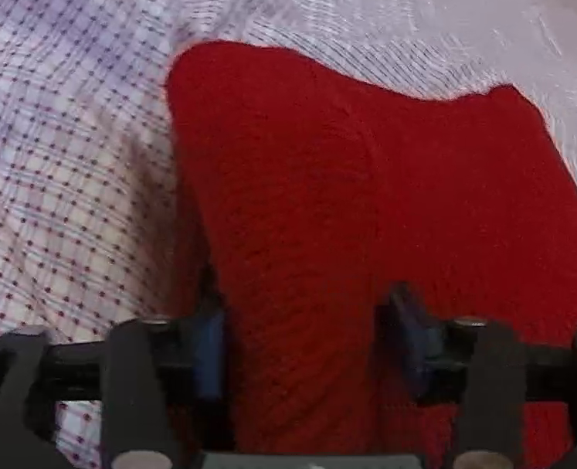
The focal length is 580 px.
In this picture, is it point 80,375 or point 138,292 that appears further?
point 138,292

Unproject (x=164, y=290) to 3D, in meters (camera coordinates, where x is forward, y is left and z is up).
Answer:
(0.200, 0.044, -0.020)

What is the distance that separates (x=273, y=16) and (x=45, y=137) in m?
0.18

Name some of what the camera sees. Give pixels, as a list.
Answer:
- red knitted garment (362, 209)

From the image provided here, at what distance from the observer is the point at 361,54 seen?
1.192 feet

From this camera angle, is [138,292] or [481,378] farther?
[138,292]

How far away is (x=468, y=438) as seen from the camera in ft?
0.23

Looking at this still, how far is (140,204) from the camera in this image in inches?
8.36

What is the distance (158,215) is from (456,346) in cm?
13.6

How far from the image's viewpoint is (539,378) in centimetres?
9.4

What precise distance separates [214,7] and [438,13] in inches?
10.22

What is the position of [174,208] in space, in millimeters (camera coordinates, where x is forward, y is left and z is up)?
(219, 44, 10)

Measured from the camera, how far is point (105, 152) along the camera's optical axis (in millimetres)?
215

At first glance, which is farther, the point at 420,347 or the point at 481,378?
the point at 420,347

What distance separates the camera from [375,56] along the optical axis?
37.2 cm

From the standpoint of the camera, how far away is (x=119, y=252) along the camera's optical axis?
0.648 feet

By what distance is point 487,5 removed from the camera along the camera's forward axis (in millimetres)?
555

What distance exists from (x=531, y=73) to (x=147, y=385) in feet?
1.72
